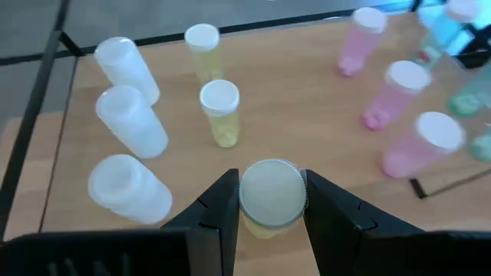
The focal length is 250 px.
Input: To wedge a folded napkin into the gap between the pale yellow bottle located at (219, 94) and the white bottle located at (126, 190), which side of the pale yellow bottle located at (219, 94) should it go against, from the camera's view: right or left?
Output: left
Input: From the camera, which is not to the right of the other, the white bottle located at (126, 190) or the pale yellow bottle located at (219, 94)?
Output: the white bottle
